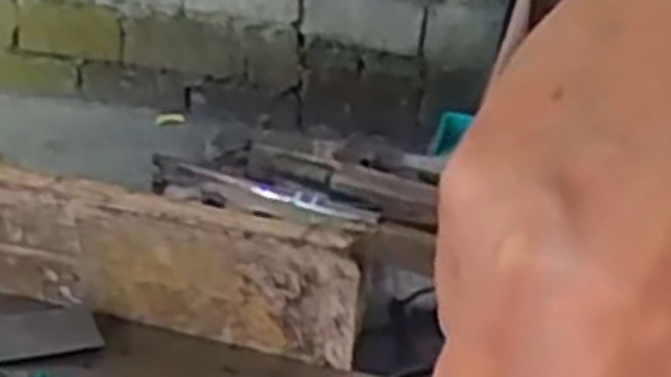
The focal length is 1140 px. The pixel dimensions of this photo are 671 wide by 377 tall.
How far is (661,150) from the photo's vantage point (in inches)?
7.71

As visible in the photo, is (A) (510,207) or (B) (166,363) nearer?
(A) (510,207)

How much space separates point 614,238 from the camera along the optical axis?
7.48 inches

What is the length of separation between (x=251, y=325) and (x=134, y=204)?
0.363 ft

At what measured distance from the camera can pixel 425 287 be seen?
4.034 ft

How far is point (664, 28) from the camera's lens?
0.21 m

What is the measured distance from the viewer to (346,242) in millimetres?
668

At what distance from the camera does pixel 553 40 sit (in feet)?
0.73

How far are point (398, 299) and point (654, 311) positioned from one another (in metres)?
1.04

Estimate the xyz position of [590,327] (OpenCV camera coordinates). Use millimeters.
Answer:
(41, 22, 187)

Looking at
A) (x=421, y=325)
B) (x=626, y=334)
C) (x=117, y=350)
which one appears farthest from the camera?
(x=421, y=325)

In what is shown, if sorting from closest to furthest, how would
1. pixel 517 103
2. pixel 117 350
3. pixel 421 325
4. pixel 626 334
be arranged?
pixel 626 334
pixel 517 103
pixel 117 350
pixel 421 325

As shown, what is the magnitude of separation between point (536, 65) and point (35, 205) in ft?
1.72

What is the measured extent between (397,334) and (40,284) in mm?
566

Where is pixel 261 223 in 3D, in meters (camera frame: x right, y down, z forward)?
(-0.044, 0.021, 0.676)

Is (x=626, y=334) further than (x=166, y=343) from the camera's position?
No

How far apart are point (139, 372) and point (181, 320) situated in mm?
58

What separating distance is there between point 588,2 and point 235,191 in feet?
3.12

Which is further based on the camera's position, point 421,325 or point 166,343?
point 421,325

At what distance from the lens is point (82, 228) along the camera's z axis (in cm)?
69.6

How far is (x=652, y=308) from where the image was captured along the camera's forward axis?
0.602 feet

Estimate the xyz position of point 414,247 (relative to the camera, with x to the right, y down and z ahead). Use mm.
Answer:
(75, 57, 1106)

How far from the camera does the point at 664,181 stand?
0.632 feet
